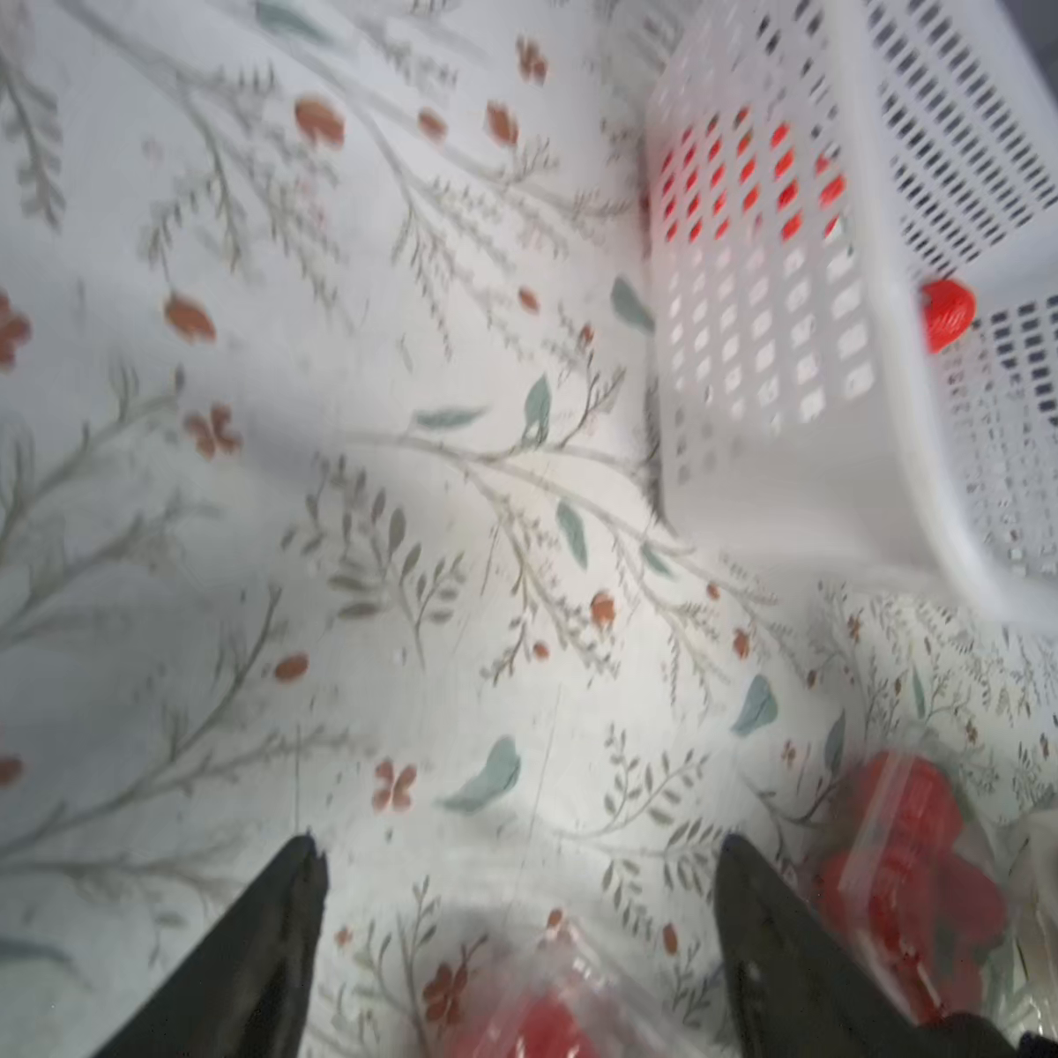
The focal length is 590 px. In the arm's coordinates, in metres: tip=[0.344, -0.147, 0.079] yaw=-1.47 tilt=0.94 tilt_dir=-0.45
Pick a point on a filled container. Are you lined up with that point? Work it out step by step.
Filled container: pixel (905, 870)
Spot straight below the gripper: (363, 816)
Offset right in the picture: about 0.195 m
Offset up in the picture: about -0.030 m
Picture right, in the arm's axes = (cos(yaw), sin(yaw)) = (cos(-1.47), sin(-1.47)) = (0.101, -0.995)
Picture up, in the arm's axes = (-sin(yaw), cos(yaw)) = (0.995, 0.101)
Move = offset right * picture right + offset up * picture up = 0.195 * (0.101, -0.995) + (-0.030) * (0.995, 0.101) = (-0.010, -0.197) m
Goal = tip + move = (0.344, -0.147) + (-0.010, -0.197) = (0.334, -0.344) m
Distance to move = sqrt((-0.010)^2 + (-0.197)^2) = 0.197 m
Lined up (within 0.02 m)? 0.197 >= 0.02, so no
